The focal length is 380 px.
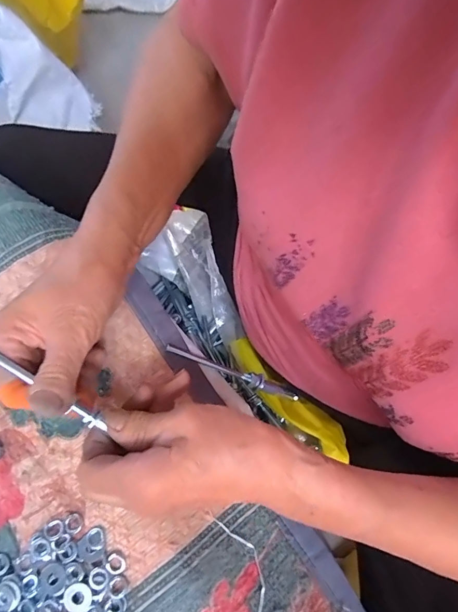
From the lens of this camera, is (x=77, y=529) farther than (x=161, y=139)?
No

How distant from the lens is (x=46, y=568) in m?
0.226

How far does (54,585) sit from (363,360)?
25.7cm

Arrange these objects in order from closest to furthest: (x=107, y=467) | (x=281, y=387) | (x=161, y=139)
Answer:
(x=107, y=467)
(x=161, y=139)
(x=281, y=387)

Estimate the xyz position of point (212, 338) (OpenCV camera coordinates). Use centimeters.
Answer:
(-2.1, 4.4, 44.8)

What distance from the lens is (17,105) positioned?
0.698 metres

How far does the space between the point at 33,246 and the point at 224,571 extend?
0.301 meters

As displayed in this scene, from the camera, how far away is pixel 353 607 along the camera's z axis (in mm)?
252

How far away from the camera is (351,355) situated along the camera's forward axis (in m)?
0.271

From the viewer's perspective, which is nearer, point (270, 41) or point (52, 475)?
point (270, 41)

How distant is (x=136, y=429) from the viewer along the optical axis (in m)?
0.211

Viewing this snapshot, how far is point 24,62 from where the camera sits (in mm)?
695

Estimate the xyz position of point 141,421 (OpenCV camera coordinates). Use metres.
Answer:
(-0.052, 0.070, 0.213)

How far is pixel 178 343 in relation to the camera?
0.335m

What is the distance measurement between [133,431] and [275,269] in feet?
0.520

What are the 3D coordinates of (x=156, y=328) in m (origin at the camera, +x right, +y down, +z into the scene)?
(-0.064, 0.023, 0.331)

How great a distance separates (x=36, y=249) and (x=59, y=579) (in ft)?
0.844

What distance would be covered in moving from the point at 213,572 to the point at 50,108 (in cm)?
80.2

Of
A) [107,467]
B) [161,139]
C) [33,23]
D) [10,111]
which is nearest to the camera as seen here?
[107,467]

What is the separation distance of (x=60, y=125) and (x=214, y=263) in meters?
0.524

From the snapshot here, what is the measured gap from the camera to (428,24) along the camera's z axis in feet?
0.561

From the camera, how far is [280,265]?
0.951ft
